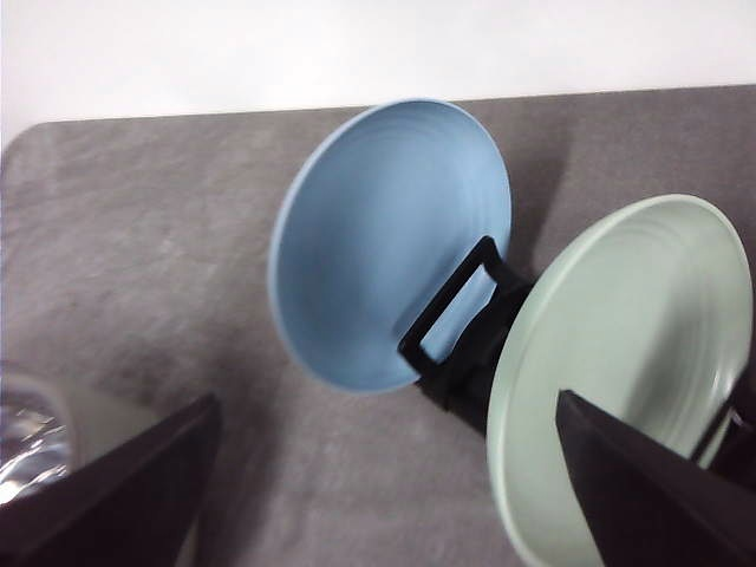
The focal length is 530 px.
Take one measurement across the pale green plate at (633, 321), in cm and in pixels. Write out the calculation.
Physical size ≈ 18.7 cm
Edges: (507, 530), (716, 210)
Size in pixels = √((716 - 507)² + (530 - 210)²) = 382 px
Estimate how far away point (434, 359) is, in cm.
39.5
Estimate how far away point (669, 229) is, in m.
0.275
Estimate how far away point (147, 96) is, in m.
0.722
